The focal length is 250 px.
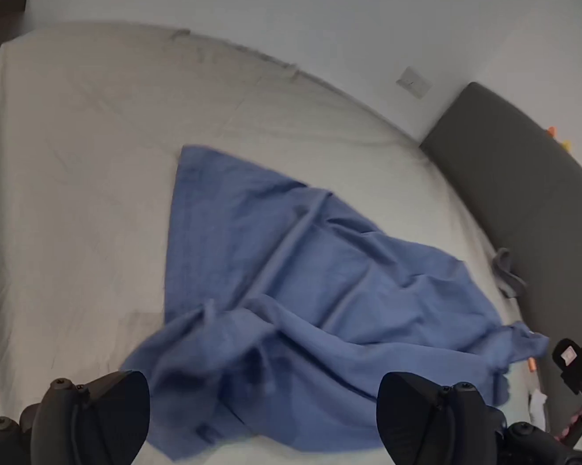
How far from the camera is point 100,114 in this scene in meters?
0.268

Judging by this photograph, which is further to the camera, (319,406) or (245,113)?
(245,113)

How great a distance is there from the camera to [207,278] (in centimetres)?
20.2

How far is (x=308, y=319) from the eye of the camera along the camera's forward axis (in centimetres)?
21.6

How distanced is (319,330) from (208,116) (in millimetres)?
364

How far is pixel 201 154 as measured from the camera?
0.950ft

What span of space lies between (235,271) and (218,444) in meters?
0.144

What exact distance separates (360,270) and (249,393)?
0.192m

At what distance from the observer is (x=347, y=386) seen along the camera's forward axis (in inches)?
7.27

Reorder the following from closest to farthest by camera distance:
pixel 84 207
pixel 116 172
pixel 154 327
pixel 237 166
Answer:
pixel 154 327 < pixel 84 207 < pixel 116 172 < pixel 237 166

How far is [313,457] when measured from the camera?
0.472 feet

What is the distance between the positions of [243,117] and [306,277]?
1.066ft

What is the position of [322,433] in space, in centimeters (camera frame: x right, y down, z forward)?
(3.0, 15.9, 15.8)

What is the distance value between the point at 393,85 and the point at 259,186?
1.155m

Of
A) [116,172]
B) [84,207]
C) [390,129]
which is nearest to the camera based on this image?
[84,207]

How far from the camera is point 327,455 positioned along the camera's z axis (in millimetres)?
149

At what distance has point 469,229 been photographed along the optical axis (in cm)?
73.0

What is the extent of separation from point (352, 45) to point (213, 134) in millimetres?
983

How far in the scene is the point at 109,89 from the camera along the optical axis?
314 millimetres

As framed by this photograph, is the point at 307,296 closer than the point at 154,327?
No

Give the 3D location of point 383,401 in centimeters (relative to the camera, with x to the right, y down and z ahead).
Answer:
(3.8, 6.5, 8.0)

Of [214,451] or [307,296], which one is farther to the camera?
[307,296]

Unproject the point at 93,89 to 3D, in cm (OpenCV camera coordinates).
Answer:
(-32.5, -25.9, 29.8)
